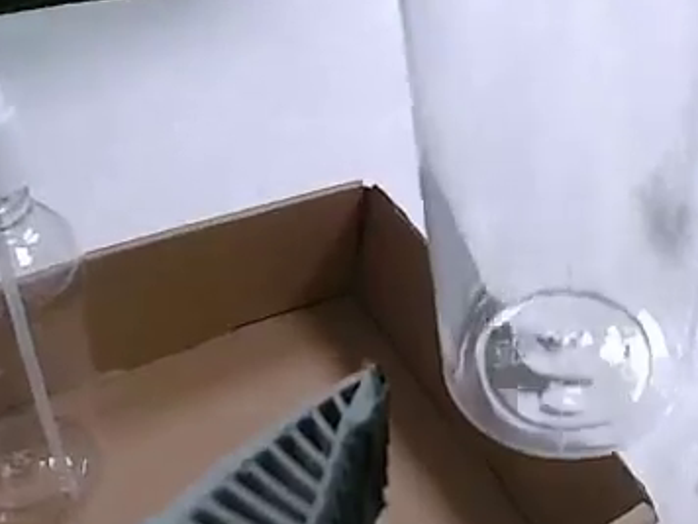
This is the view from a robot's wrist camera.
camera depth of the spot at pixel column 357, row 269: 35.7 cm
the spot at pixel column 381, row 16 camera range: 56.4 cm
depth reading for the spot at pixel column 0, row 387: 24.4 cm
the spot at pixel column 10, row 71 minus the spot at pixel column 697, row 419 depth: 15.3 cm
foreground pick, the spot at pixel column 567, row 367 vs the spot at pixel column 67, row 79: the spot at pixel column 567, row 367
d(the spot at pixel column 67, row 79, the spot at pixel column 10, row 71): 2.9 cm
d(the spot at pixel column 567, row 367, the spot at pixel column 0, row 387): 16.2 cm
